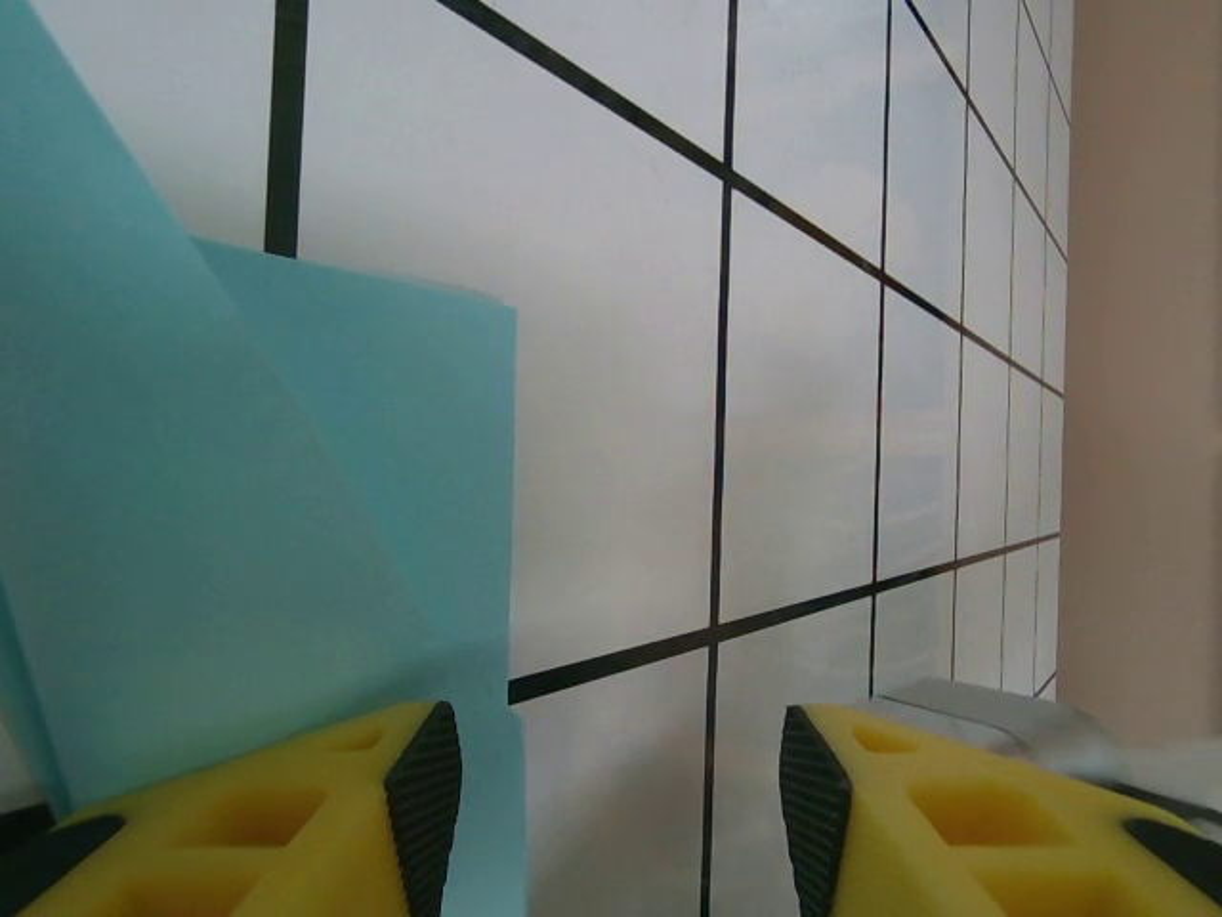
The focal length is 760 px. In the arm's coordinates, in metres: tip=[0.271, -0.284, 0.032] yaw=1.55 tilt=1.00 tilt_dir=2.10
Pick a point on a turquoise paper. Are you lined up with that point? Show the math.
Turquoise paper: at (230, 537)
Spot straight below the gripper: (472, 696)
Offset right in the image ≈ -0.035 m
Offset up in the image ≈ 0.026 m
Image right, in the arm's axes = (cos(yaw), sin(yaw)) = (cos(1.55), sin(1.55)) = (0.021, 1.000)
Image up, in the arm's axes = (-sin(yaw), cos(yaw)) = (-1.000, 0.021)
Move = offset right × image right + offset up × image up = -0.035 × (0.021, 1.000) + 0.026 × (-1.000, 0.021) = (-0.027, -0.034) m
Goal = tip + move = (0.271, -0.284) + (-0.027, -0.034) = (0.244, -0.318) m
Length of the move = √((-0.027)² + (-0.034)²) = 0.043 m
Lined up (within 0.02 m)? 0.043 ≥ 0.02, so no
